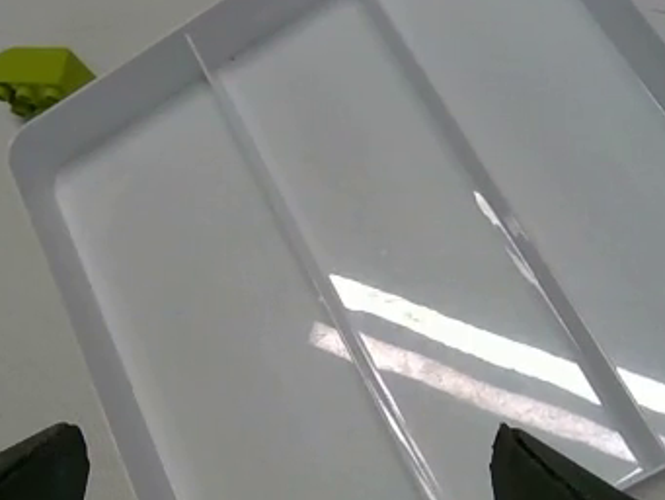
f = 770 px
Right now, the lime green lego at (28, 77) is 0.30 m from the gripper tips.
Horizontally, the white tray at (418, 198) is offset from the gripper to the right.
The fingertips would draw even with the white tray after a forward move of 0.18 m.
